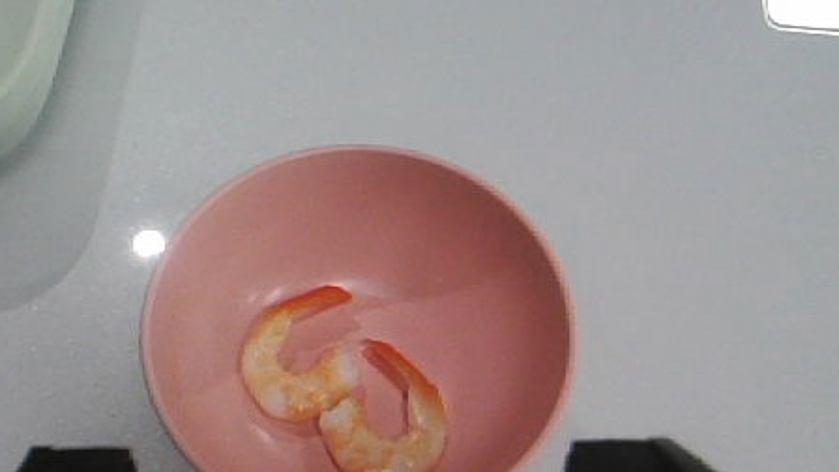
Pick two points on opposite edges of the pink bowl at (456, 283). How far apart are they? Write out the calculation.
Physical size ≈ 13.3 cm
Edge pixels: (143, 340), (572, 340)
Size in the image = 572 − 143 = 429 px
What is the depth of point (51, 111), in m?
0.405
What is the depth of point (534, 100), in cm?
40.8
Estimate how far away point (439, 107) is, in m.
0.407
